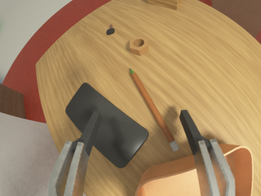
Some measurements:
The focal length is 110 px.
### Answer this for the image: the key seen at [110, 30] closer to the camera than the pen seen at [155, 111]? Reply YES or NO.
NO

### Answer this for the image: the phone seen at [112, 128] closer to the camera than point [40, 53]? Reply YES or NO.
YES

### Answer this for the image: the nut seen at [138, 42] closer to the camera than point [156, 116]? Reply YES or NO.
NO

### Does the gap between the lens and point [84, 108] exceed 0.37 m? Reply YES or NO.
NO

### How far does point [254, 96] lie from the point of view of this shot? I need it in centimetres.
12 cm

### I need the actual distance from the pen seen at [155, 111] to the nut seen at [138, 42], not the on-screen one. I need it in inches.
5 in

